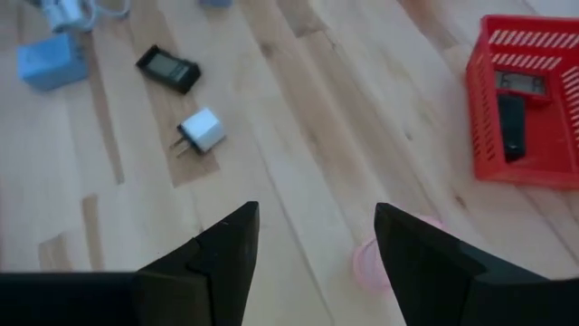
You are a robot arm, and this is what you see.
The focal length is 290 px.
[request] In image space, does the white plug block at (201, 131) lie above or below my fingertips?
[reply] above
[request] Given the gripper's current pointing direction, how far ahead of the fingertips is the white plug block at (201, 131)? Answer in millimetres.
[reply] around 164 millimetres
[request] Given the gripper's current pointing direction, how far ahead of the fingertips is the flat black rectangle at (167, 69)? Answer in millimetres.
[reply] around 235 millimetres
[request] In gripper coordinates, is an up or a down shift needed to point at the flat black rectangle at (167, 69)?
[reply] up
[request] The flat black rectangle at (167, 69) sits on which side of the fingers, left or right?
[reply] left
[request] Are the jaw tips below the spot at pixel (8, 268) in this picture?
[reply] no
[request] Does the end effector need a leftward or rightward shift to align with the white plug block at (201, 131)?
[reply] left
